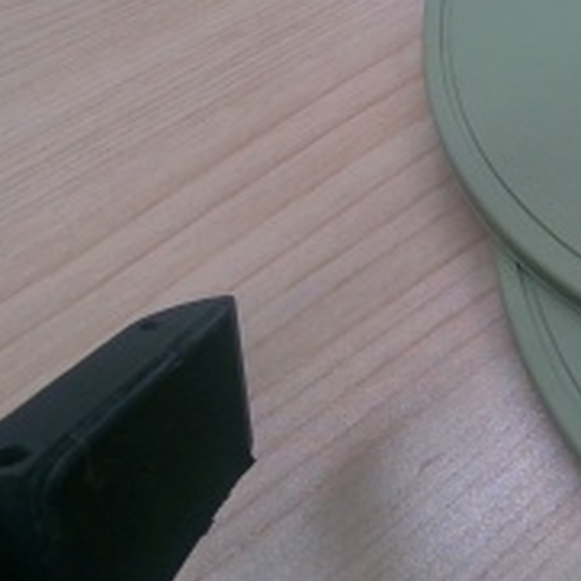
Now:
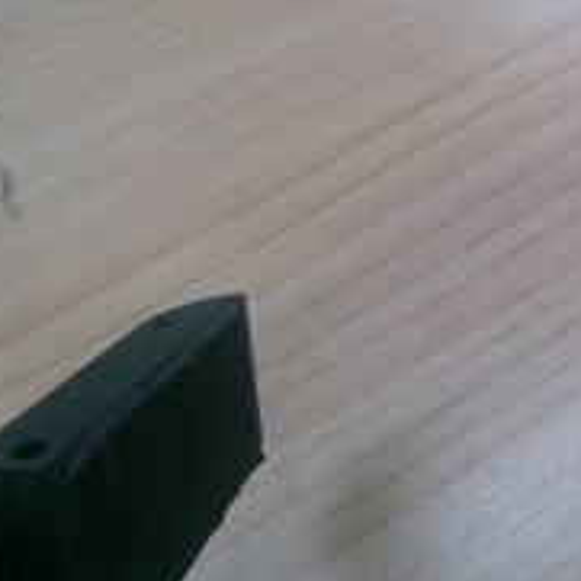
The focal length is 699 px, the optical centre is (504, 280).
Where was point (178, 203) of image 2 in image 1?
[4, 255]
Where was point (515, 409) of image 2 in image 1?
[337, 446]
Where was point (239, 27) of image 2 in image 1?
[72, 63]
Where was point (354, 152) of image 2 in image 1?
[186, 189]
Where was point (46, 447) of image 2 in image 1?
on the gripper
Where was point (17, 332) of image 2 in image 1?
out of view
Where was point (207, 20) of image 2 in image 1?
[40, 58]
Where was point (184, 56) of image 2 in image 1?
[15, 97]
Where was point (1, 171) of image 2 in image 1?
out of view
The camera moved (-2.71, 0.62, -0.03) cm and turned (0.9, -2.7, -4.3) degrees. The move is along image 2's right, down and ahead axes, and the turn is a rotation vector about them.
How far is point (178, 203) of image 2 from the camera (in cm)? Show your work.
In image 1: (4, 255)
Lens distortion: small
Without the rotation = (4, 255) rotated by (-0.9, 2.7, 4.3) degrees = (55, 232)
Parallax in x = 55 − 178 = -123 px
Pixels from centre = 55 − 504 = -449 px
Depth = (focal length × move right − pixels from centre × move ahead) / parallax = (699 × (-2.71) − (-449) × (-0.03)) / (-123) = (-1894.29 − 13.47) / (-123) = -1907.76 / (-123) = 15.5 cm
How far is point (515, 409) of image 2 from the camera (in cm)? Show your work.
In image 1: (337, 446)
Lens distortion: small
Without the rotation = (337, 446) rotated by (-0.9, 2.7, 4.3) degrees = (359, 444)
Parallax in x = 359 − 515 = -156 px
Pixels from centre = 359 − 504 = -145 px
Depth = (focal length × move right − pixels from centre × move ahead) / parallax = (699 × (-2.71) − (-145) × (-0.03)) / (-156) = (-1894.29 − 4.35) / (-156) = -1898.64 / (-156) = 12.2 cm
